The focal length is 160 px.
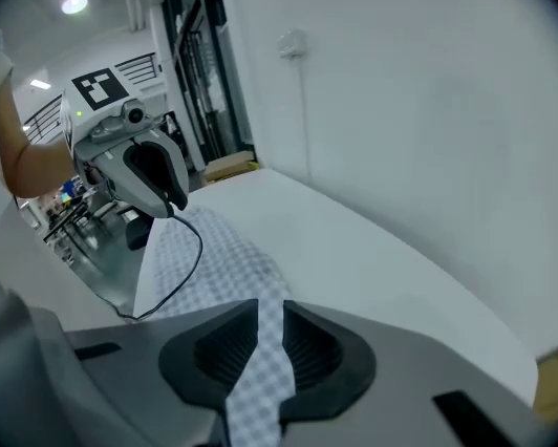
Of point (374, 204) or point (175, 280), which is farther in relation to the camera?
point (374, 204)

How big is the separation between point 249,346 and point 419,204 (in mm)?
468

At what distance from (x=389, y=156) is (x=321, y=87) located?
0.970 feet

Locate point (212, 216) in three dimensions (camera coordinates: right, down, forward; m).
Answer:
(-0.215, -0.022, 0.486)

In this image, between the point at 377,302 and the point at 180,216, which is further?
the point at 180,216

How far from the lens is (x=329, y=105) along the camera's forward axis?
40.9 cm

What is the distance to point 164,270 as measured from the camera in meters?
0.32

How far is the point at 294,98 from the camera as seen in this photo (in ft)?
1.63

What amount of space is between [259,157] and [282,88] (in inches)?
16.56

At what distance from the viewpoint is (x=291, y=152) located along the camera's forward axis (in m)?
0.66

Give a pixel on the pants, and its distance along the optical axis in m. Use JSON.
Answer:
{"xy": [218, 259], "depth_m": 0.322}

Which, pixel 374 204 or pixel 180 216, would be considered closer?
pixel 374 204

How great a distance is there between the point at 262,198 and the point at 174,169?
1.254 feet

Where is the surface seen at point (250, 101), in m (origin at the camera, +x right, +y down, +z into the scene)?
(-0.140, -0.615, 0.671)

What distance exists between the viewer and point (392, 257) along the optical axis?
0.27m

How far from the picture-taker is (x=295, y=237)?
0.36 metres

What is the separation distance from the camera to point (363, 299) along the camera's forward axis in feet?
0.73

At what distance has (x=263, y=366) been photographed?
16.5cm
